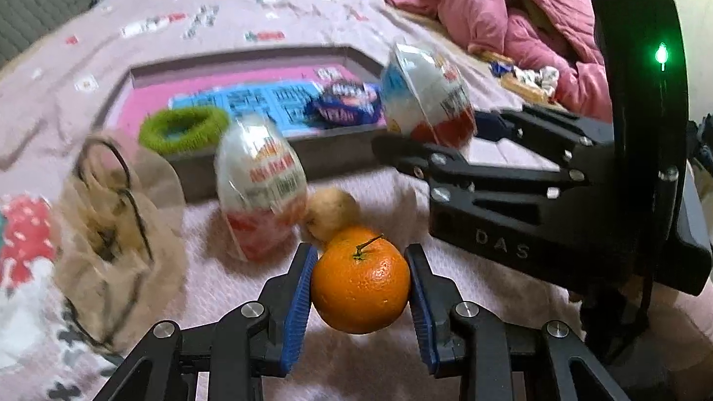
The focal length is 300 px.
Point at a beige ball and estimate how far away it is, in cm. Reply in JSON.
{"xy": [331, 212], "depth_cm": 17.7}
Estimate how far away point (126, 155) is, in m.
0.123
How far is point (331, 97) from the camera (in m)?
0.258
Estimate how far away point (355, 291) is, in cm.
9.4
